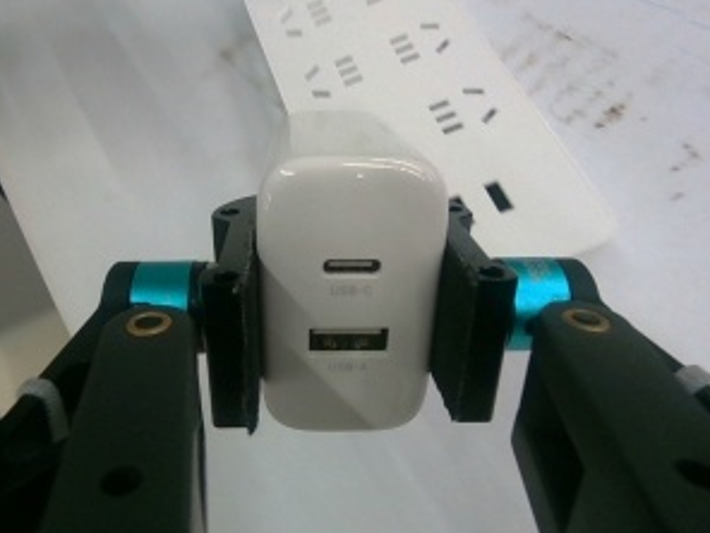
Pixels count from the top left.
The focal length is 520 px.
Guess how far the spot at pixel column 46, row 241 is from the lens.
~9.5 in
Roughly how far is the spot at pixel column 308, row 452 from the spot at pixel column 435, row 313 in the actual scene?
~4.3 in
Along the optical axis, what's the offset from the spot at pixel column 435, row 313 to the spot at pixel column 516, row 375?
~3.6 in
